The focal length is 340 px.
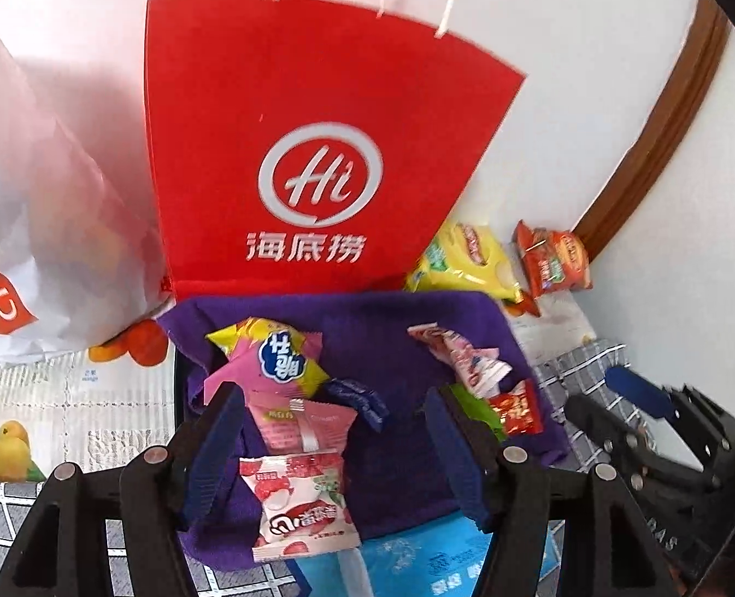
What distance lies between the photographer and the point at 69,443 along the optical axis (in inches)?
6.64

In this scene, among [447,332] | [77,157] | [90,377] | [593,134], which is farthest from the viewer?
[593,134]

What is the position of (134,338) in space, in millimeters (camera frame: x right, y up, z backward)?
(-211, -37, -251)

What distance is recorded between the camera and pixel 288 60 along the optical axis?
14.1cm

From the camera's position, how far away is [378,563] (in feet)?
0.514

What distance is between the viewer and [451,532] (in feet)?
0.587

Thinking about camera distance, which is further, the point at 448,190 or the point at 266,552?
the point at 448,190

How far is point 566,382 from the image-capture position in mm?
374

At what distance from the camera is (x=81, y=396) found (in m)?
0.197

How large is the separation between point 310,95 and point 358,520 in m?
0.282

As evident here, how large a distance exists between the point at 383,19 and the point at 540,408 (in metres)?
0.344

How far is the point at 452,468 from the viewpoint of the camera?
0.086m

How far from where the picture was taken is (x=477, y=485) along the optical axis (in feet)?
0.229

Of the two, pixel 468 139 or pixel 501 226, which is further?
pixel 501 226

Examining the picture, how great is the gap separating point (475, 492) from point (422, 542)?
0.485ft

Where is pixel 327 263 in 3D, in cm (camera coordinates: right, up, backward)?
(-3.4, 2.9, -28.2)

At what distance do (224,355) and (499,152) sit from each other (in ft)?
1.299

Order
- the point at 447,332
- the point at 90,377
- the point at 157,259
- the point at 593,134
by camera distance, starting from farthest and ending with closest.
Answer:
the point at 593,134 → the point at 447,332 → the point at 157,259 → the point at 90,377

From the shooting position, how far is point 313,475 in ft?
0.569

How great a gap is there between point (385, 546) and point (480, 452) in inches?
5.65

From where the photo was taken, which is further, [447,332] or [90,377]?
[447,332]

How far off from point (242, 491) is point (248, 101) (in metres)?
0.256

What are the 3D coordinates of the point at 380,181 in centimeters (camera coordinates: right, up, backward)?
(1.0, 8.3, -22.9)
